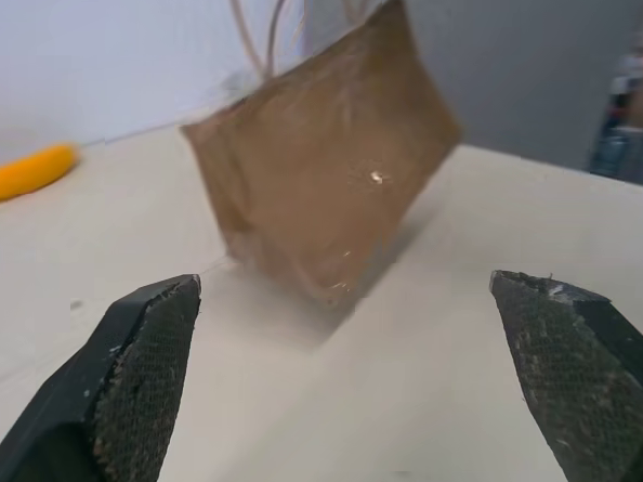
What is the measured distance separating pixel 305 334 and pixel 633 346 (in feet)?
0.86

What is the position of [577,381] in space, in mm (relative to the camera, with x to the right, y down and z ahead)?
(43, 23, 71)

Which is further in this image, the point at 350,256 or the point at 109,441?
the point at 350,256

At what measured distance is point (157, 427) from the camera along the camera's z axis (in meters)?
0.07

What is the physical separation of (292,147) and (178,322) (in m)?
0.21

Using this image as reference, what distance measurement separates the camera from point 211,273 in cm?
37.6

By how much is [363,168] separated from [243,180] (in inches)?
3.55

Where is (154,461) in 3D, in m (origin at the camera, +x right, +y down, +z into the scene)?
(-0.029, 0.038, 0.072)

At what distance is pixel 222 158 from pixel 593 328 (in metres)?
0.23

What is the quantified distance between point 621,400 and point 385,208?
0.26 meters

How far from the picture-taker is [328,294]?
11.18 inches

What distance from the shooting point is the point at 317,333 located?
316 millimetres

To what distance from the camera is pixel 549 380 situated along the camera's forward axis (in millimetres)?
79

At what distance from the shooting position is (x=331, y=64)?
0.981 ft

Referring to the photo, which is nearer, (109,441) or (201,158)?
(109,441)

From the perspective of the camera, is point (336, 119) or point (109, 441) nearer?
point (109, 441)

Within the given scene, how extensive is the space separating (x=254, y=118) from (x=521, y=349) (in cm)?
22.4

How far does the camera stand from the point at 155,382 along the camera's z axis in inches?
2.89

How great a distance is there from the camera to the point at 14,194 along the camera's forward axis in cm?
52.6

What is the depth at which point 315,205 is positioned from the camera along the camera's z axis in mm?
289

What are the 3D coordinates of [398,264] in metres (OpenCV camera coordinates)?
(0.070, 0.022, 0.391)
